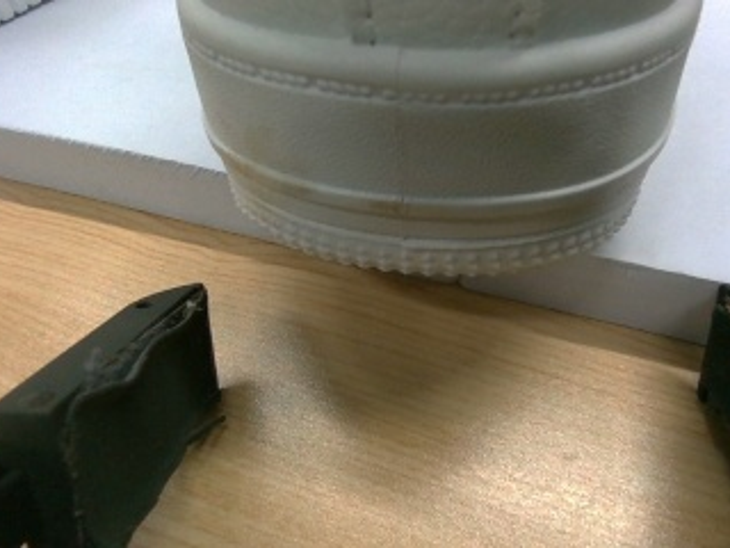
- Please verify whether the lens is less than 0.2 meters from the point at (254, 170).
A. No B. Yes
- B. Yes
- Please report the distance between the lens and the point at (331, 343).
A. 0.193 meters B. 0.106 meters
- B. 0.106 meters
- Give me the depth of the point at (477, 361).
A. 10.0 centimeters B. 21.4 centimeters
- A. 10.0 centimeters
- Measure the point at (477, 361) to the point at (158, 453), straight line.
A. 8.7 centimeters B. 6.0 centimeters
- B. 6.0 centimeters
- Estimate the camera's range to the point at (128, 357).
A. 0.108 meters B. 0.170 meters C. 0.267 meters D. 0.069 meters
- D. 0.069 meters
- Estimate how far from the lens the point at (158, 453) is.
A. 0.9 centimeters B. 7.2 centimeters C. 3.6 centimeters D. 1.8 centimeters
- B. 7.2 centimeters
